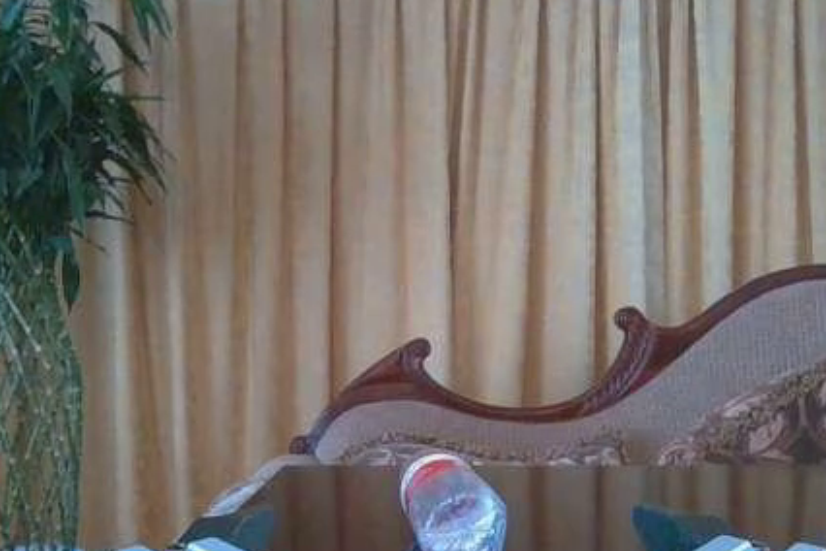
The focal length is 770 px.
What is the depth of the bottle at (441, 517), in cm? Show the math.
Real span: about 6.2 cm
Opposite edges: (413, 532), (494, 492)
Apparent span = sqrt((494 - 413)^2 + (532 - 492)^2) = 90 px
Depth = focal length * real span / apparent span = 770 * 6.2 / 90 = 53.0 cm
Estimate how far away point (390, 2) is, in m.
2.523
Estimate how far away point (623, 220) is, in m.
2.491
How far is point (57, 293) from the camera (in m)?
2.006
